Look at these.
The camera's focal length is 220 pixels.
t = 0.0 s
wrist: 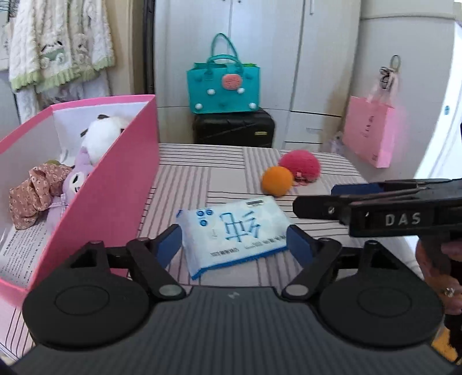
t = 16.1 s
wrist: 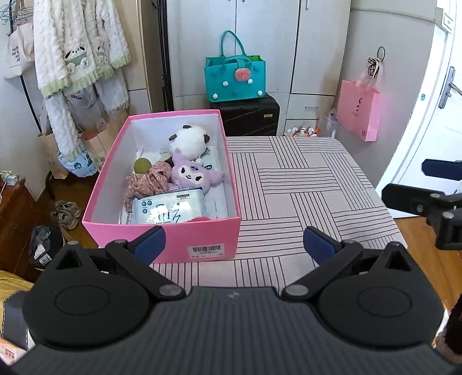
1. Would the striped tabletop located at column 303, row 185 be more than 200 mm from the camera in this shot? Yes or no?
yes
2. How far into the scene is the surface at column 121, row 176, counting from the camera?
~372 mm
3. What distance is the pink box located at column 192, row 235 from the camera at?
~252 mm
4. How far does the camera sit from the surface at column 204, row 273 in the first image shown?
~190 mm
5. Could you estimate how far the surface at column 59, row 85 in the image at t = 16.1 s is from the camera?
~571 mm
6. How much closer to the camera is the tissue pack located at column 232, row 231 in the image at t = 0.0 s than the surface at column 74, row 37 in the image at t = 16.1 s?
345 mm
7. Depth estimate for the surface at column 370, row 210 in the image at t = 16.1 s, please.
~399 mm
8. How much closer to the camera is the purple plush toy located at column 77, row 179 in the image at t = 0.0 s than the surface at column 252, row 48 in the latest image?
820 mm
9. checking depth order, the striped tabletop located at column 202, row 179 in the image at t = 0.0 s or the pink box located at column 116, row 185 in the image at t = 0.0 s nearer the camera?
the pink box
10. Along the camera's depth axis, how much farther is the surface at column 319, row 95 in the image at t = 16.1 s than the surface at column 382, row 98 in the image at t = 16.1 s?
~444 mm
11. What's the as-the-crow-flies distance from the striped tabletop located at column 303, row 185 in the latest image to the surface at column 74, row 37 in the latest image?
~1020 mm
